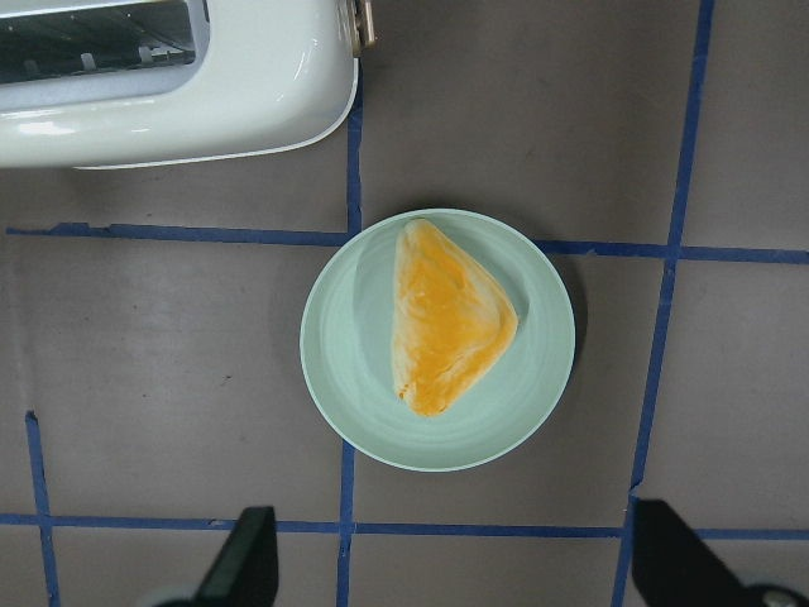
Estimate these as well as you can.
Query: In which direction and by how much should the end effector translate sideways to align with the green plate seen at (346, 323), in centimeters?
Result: left 5.8 centimeters
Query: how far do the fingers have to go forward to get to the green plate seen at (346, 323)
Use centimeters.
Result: 27.7 centimeters
